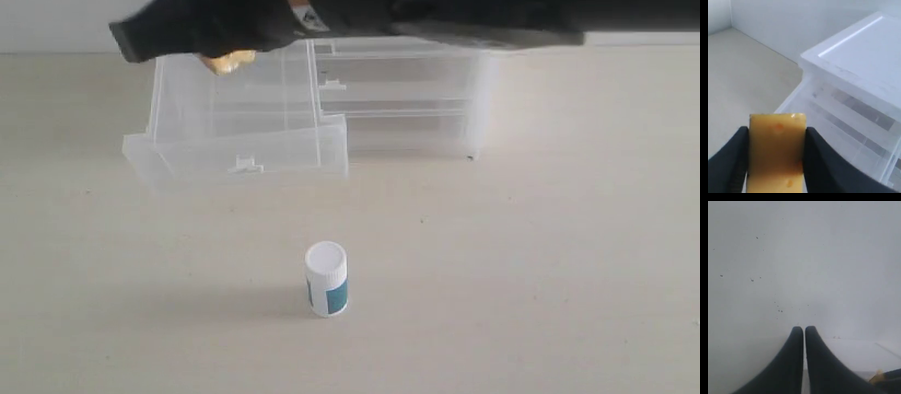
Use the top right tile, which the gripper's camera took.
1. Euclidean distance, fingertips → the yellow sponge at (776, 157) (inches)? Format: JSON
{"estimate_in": 0.5}
